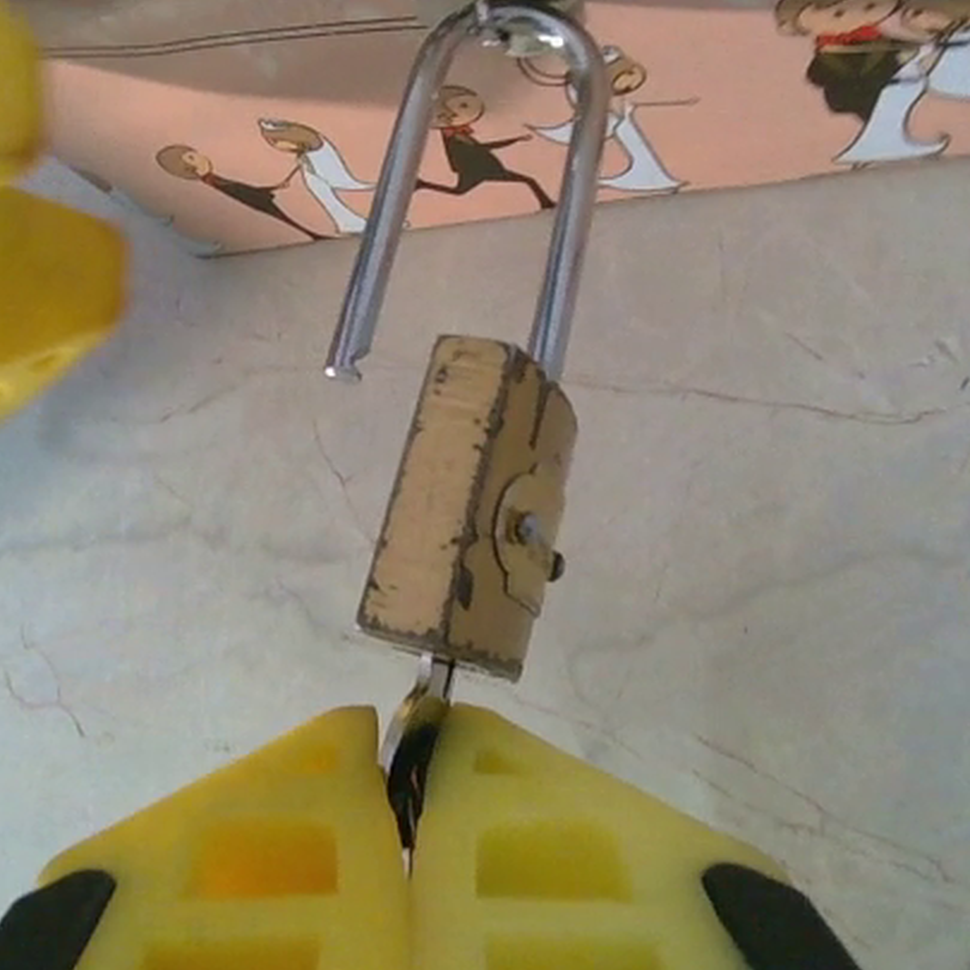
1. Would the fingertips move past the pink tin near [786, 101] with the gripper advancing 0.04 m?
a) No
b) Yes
a
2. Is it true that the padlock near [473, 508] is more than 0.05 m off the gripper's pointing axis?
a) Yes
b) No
b
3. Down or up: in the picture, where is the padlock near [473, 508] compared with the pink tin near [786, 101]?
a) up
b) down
b
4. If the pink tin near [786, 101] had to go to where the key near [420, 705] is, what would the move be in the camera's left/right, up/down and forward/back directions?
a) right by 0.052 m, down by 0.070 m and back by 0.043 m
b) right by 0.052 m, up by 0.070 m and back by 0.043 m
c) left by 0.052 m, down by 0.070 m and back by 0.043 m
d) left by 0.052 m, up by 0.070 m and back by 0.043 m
c
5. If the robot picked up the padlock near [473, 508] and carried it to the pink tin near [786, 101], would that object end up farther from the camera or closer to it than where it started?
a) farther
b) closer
a
